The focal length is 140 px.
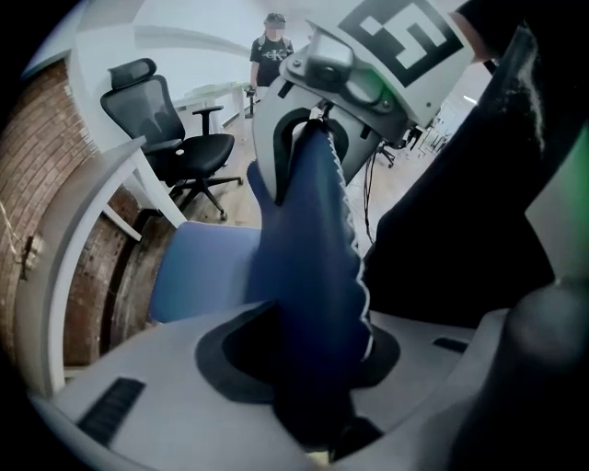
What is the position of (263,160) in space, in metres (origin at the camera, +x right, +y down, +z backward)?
(-0.027, -0.065, -0.113)

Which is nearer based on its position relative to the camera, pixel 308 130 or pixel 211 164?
pixel 308 130

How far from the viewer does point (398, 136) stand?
81 millimetres

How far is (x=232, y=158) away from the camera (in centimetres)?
142.2

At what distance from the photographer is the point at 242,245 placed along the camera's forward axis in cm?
47.6

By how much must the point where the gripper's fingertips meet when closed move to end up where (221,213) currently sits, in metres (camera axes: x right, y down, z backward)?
(-0.543, -0.203, -0.831)

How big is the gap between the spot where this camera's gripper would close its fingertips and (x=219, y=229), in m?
0.488

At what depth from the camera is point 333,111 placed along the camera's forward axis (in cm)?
8.3

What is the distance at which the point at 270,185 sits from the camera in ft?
0.424

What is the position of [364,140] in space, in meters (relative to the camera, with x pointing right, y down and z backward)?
(0.057, -0.077, -0.093)

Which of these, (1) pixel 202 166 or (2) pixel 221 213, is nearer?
(1) pixel 202 166

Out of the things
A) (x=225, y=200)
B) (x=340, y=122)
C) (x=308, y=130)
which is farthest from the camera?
(x=225, y=200)

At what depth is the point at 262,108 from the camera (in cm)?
8.3

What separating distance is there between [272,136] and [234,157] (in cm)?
171.7

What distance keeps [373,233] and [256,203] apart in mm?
1003

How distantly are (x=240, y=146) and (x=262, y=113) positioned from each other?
1.958 m

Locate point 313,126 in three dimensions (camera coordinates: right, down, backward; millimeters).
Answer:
(17, -99, -108)

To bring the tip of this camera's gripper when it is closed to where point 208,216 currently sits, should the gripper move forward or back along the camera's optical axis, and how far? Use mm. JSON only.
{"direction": "forward", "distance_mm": 867}

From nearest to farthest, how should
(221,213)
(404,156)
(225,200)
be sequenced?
(221,213) → (225,200) → (404,156)

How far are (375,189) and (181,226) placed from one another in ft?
5.688

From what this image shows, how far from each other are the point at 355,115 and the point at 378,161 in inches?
94.12

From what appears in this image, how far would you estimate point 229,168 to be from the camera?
4.342 ft

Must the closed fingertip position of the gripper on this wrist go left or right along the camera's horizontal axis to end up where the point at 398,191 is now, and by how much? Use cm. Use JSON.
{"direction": "right", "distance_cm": 129.8}

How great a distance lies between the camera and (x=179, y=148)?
0.722 metres

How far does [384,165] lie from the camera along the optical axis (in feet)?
5.866

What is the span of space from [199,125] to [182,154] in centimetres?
103.6

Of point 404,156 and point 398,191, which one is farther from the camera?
point 404,156
